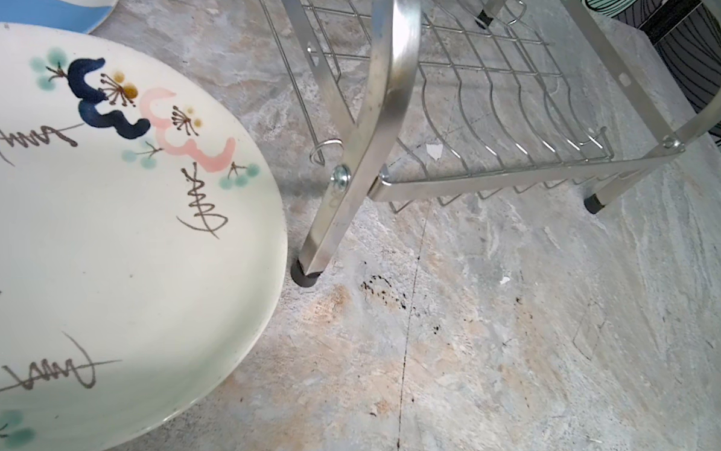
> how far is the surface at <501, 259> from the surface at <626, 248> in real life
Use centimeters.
17.1
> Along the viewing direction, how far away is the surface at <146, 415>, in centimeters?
14.8
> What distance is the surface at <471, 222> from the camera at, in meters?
0.318
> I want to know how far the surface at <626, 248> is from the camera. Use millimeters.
396
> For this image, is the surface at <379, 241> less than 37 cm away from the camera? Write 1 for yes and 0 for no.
1
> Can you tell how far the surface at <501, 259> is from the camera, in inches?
12.2
